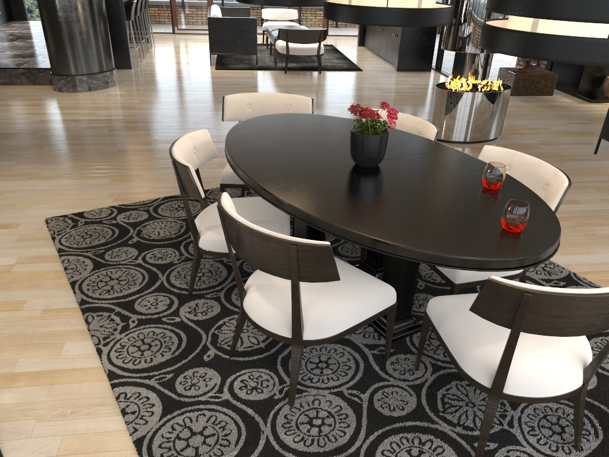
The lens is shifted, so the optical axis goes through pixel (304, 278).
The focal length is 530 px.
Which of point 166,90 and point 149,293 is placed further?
point 166,90

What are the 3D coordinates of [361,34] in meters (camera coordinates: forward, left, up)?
(11.40, -1.23, 5.31)

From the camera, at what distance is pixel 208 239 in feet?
8.84

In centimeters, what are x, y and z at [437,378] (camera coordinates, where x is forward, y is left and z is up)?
(240, -61, -45)

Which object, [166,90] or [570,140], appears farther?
[166,90]

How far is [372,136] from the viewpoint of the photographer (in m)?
2.44

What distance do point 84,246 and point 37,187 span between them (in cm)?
123

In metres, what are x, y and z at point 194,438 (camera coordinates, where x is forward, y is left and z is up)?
(2.05, 0.43, -0.63)

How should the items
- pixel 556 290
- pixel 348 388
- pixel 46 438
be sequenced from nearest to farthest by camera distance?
pixel 556 290 < pixel 46 438 < pixel 348 388

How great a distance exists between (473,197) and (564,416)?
1.00 metres

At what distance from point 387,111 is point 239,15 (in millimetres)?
9286

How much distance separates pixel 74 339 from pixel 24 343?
0.23m

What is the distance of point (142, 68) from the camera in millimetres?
8622

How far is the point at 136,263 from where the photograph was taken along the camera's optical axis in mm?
3187

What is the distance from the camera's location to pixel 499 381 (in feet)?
6.08

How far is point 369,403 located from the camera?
2247 mm

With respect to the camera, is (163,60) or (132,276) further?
(163,60)

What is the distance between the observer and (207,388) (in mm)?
2283

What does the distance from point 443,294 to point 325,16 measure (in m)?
1.60

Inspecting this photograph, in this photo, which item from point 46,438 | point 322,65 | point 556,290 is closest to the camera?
point 556,290

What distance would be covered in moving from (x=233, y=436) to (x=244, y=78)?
714 cm

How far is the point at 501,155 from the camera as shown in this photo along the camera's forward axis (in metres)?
2.77

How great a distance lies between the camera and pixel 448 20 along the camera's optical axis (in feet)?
6.94
